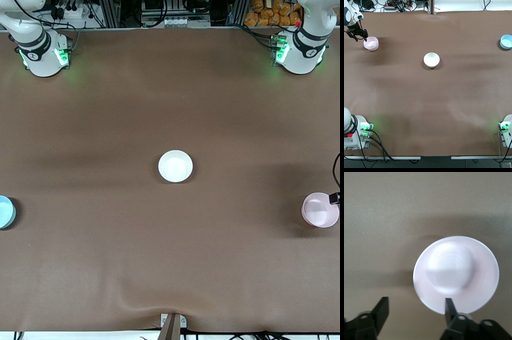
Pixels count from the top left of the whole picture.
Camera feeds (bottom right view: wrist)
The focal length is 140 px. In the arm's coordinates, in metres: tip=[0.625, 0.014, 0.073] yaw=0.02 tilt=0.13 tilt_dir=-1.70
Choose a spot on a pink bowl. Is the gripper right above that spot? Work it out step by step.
Pink bowl: pixel (455, 273)
Going straight down, the gripper lands at: (418, 293)
Gap right in the image ≈ 0.059 m
Gap up in the image ≈ 0.022 m
Image right, in the arm's axes = (cos(yaw), sin(yaw)) = (cos(0.02), sin(0.02)) = (1.000, 0.020)
Image up, in the arm's axes = (-sin(yaw), cos(yaw)) = (-0.020, 1.000)
Move = gap right * image right + gap up * image up = 0.059 * (1.000, 0.020) + 0.022 * (-0.020, 1.000) = (0.059, 0.023) m
New position = tip + move = (0.625, 0.014) + (0.059, 0.023) = (0.684, 0.037) m
Distance to move = sqrt(0.059^2 + 0.023^2) = 0.063 m
Lined up (within 0.02 m)? 0.063 >= 0.02, so no
